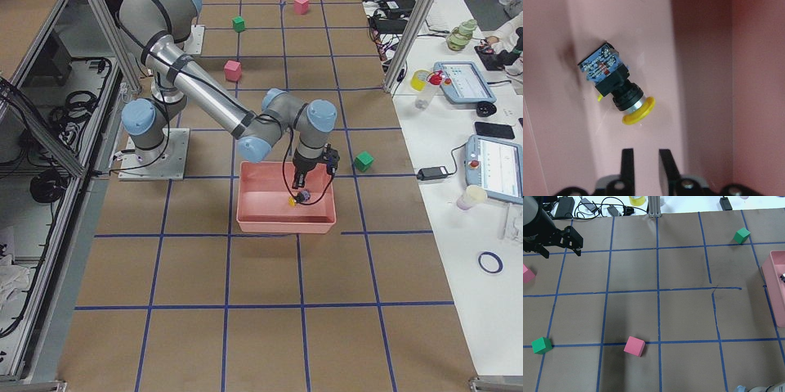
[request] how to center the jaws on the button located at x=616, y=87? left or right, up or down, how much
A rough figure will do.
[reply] That's 2 cm left and 4 cm up.
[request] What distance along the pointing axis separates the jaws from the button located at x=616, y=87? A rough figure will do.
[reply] The button located at x=616, y=87: 7 cm.
